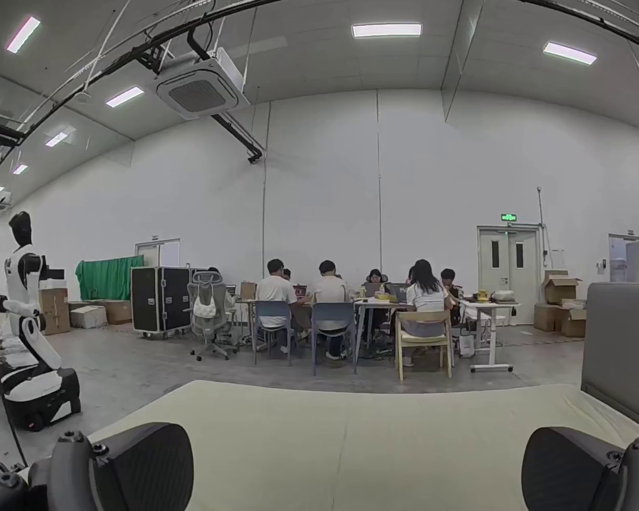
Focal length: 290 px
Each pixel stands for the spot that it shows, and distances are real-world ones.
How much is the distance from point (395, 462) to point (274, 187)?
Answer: 662.9 centimetres.
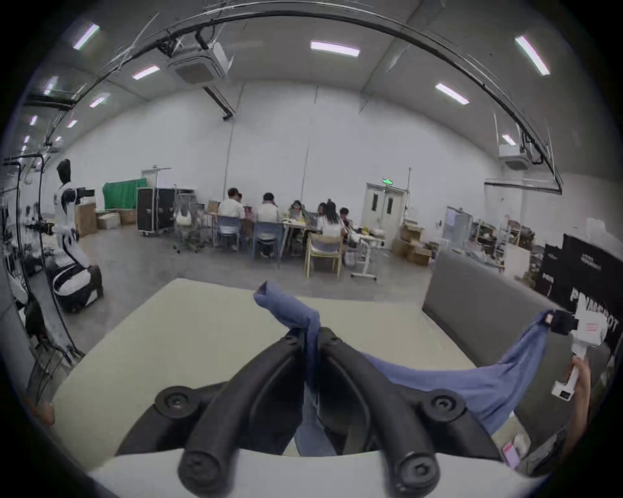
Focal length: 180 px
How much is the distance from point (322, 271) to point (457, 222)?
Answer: 703.2 centimetres.
